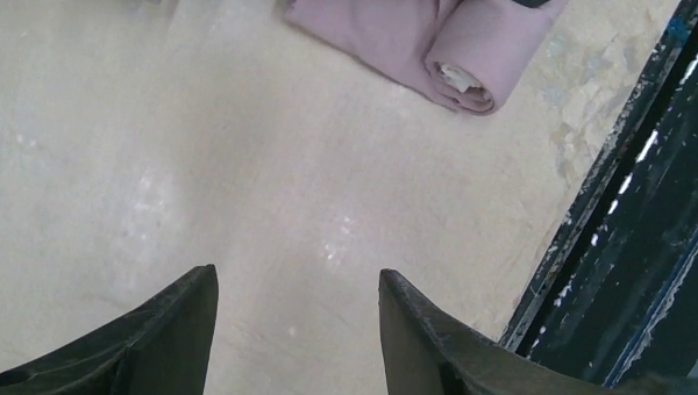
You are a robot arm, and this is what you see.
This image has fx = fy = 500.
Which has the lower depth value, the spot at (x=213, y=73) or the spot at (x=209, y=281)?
The spot at (x=209, y=281).

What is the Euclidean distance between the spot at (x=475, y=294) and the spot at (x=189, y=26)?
Approx. 7.8 inches.

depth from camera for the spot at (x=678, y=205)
Approx. 11.4 inches.

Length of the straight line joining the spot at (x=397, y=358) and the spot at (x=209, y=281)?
Approx. 2.2 inches.

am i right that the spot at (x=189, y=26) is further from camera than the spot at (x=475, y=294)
No.

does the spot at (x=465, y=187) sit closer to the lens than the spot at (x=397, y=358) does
No.

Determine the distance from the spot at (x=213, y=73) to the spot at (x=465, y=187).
Approx. 5.4 inches.

